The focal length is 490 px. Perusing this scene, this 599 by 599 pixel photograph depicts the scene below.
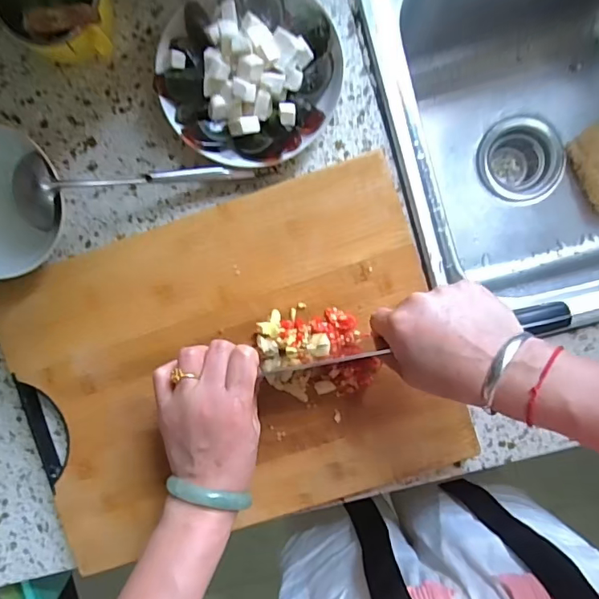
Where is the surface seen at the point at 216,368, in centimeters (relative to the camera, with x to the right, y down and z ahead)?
(-6.2, 5.1, 36.0)

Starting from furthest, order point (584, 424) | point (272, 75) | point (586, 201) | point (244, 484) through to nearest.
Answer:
1. point (586, 201)
2. point (272, 75)
3. point (244, 484)
4. point (584, 424)

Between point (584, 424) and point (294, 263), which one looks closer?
point (584, 424)

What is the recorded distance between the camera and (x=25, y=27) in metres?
0.432

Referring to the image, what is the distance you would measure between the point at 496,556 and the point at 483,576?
0.098 ft

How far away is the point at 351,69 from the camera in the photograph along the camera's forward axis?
47.9 cm

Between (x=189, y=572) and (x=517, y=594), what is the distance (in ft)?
0.770

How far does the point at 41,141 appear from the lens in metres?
0.479

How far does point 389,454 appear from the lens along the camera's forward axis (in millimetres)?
451

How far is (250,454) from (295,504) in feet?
0.413

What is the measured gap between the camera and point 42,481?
474 millimetres

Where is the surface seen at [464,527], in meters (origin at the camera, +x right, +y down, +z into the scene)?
(0.156, 0.217, 0.462)

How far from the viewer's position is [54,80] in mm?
478

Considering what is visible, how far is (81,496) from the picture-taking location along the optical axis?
45.0 centimetres

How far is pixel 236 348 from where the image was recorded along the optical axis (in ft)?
1.194

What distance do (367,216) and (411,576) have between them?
0.309 meters

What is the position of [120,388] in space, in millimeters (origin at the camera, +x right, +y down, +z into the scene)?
(-171, 85, 453)

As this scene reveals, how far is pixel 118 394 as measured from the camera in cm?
45.3

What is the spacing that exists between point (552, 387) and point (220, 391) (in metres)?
0.216

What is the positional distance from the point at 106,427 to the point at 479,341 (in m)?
0.340

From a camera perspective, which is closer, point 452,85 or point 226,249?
point 226,249

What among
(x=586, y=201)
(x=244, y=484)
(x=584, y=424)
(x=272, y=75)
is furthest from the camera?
(x=586, y=201)

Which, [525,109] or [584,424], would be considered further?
[525,109]
